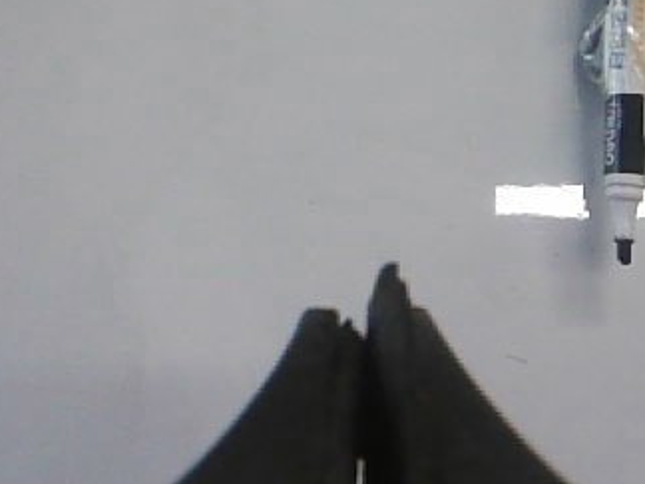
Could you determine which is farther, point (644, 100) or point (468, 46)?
point (468, 46)

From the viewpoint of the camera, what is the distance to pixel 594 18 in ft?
1.163

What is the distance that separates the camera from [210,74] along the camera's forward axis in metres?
0.378

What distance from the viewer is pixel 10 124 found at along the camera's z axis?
0.385m

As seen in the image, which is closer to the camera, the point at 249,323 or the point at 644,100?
the point at 644,100

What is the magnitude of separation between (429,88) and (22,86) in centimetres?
15.8

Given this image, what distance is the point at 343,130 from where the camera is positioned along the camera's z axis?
14.59 inches

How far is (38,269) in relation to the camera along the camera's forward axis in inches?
14.87

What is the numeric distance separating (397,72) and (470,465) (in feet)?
0.992

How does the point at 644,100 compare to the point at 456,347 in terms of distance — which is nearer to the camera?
the point at 644,100

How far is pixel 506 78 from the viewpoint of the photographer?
366mm

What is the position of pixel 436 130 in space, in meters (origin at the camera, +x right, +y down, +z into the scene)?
(0.043, -0.042, 0.367)

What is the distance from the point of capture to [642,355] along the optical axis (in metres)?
0.354

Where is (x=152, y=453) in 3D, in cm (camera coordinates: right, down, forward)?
(-6.1, 7.6, 36.8)

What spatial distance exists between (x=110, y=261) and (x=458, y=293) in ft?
0.429

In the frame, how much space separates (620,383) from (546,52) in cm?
12.5

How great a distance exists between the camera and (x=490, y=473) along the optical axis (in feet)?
0.257

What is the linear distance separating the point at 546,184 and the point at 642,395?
0.270 feet

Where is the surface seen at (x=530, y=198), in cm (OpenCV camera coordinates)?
(7.7, -1.6, 36.2)

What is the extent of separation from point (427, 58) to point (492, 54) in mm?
25

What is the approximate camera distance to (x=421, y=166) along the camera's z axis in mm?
367
